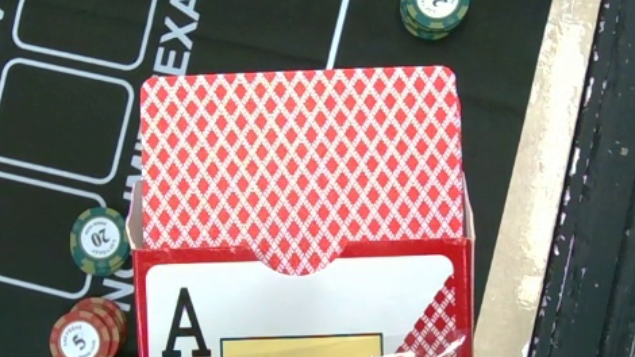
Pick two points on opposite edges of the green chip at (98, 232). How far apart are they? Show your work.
Actual size ≈ 4.4 cm
Endpoints: (98, 207), (98, 275)
Size in pixels = 275 − 207 = 68 px
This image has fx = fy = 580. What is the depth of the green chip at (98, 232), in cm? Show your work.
Distance = focal length × actual size ÷ size in pixels = 580 × 4.4 ÷ 68 = 37.5 cm
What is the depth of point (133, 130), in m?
0.385
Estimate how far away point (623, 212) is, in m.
0.363
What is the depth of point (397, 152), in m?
0.112
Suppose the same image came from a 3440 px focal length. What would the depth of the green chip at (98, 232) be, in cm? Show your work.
Distance = focal length × actual size ÷ size in pixels = 3440 × 4.4 ÷ 68 = 222.6 cm
